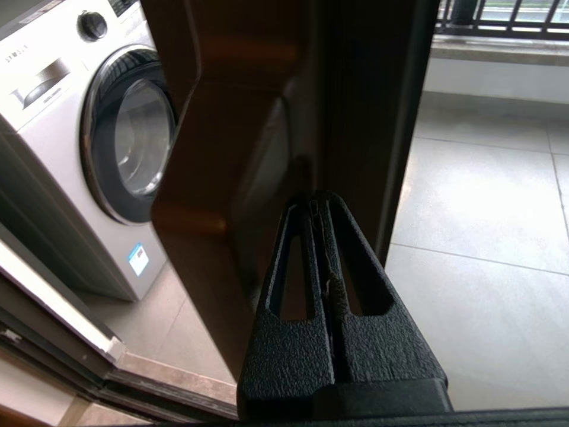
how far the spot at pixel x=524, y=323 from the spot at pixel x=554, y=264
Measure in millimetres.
232
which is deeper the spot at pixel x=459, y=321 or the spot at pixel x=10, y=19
spot at pixel x=459, y=321
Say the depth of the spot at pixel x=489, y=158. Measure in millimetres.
1428
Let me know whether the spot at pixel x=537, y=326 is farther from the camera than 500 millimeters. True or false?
True
